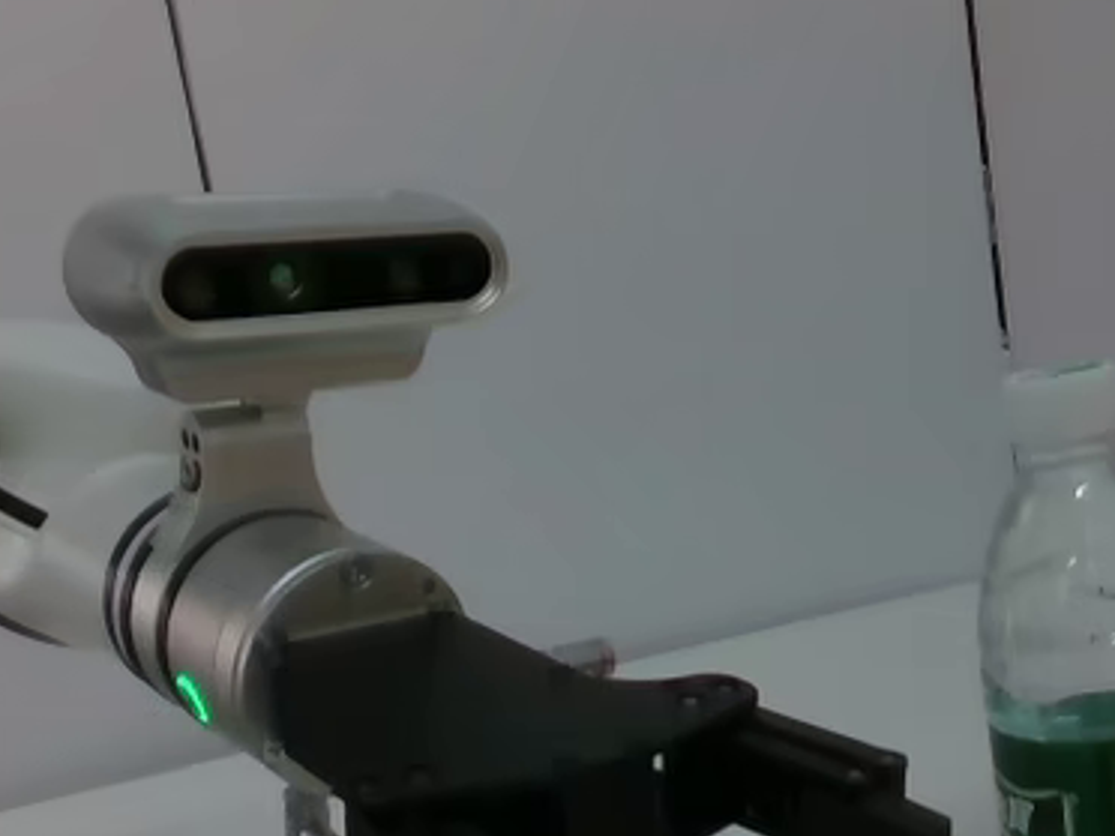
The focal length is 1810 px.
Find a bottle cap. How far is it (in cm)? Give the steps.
Pixel: (1071, 406)
Edge pixels: (1060, 365), (1071, 446)
Apparent size = √((1071 - 1060)² + (446 - 365)²) = 82 px
Actual size ≈ 2.1 cm
Depth = focal length × actual size / apparent size = 1810 × 2.1 / 82 = 46.4 cm
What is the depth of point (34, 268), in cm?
82.5
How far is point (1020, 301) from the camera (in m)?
0.97
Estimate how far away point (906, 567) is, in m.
0.99
